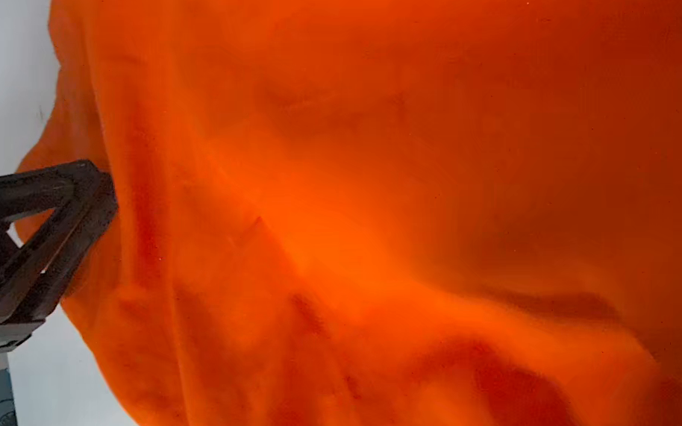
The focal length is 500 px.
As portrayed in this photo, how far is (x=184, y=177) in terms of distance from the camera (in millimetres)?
245

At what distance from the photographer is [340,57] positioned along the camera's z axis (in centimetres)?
14.7

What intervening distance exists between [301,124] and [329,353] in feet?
0.225

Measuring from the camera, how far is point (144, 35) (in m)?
0.264

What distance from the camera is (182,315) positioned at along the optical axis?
22.7 cm

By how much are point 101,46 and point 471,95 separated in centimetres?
23.3

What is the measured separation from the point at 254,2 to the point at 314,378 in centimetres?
11.9

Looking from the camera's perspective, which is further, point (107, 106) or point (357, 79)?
point (107, 106)

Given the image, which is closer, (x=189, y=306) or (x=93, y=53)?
(x=189, y=306)

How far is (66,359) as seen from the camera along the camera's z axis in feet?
1.515

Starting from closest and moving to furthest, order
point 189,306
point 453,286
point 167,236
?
point 453,286 < point 189,306 < point 167,236

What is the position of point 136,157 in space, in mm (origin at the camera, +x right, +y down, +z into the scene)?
(-99, -26, 276)

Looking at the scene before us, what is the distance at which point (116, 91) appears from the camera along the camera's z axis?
28.2cm

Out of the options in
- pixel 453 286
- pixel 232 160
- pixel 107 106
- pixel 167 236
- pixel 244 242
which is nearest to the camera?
pixel 453 286

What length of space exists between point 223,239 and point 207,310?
2.8 centimetres

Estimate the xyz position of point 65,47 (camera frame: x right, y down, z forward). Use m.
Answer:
(-0.165, -0.095, 0.347)

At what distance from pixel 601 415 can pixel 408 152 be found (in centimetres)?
7.6

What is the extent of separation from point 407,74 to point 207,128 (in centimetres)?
8.9

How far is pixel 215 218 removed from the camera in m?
0.222

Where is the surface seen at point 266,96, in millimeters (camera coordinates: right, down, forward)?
(-22, -35, 168)

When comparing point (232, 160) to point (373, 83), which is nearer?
point (373, 83)

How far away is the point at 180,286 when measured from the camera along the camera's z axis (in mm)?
237

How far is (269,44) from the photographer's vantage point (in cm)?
17.3
